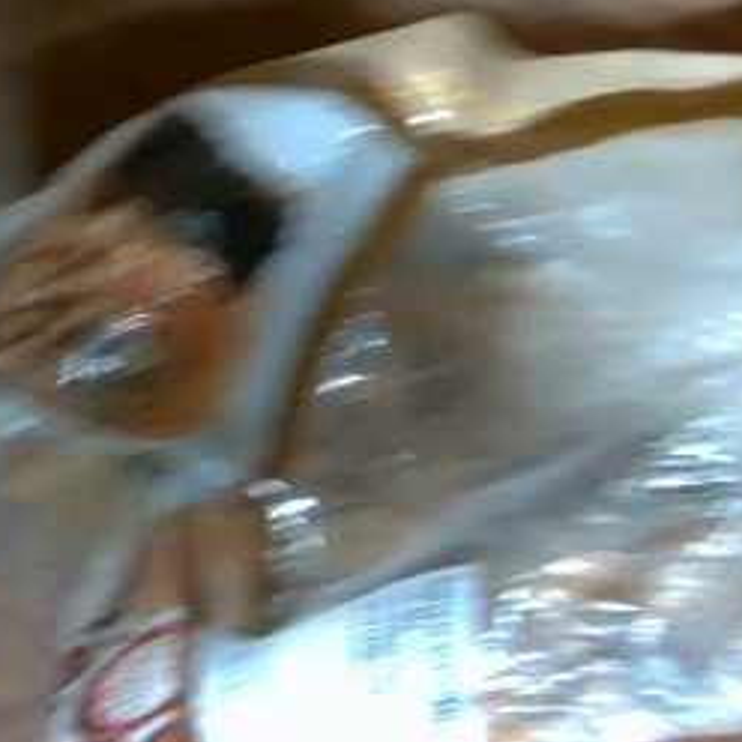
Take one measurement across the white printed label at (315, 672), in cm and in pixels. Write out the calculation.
Real span ≈ 4.0 cm
Edge pixels: (206, 678), (481, 665)
Span in the image = √((481 - 206)² + (678 - 665)²) = 275 px
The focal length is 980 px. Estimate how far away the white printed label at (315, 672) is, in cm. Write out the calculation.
Depth = focal length × real span / span in the image = 980 × 4.0 / 275 = 14.3 cm
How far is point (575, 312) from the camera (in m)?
0.131
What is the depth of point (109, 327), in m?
0.131
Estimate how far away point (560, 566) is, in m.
0.140
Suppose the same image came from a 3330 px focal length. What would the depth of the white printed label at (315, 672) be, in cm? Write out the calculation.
Depth = focal length × real span / span in the image = 3330 × 4.0 / 275 = 48.4 cm
